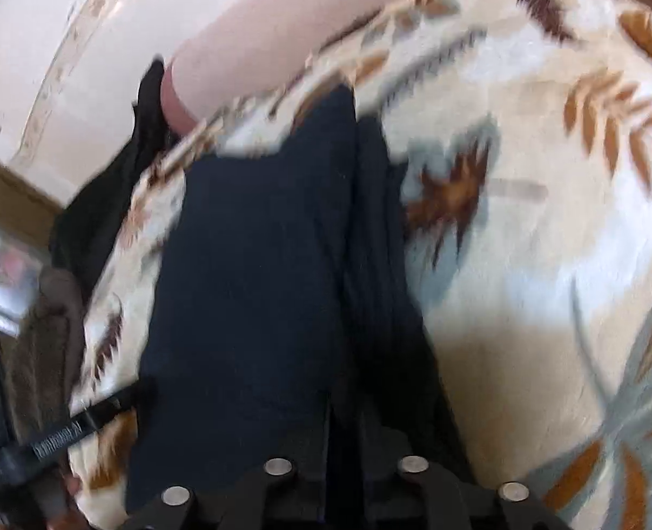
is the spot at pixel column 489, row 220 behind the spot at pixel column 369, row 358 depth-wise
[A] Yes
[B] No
A
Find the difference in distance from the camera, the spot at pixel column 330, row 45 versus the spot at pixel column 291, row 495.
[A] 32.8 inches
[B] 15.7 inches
B
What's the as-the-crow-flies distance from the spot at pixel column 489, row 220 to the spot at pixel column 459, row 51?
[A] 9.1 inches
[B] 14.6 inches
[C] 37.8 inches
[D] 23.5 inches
A
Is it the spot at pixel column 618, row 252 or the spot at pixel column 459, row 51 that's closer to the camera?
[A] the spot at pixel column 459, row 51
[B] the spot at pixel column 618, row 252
B
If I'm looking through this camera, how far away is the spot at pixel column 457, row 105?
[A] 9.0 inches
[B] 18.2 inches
A
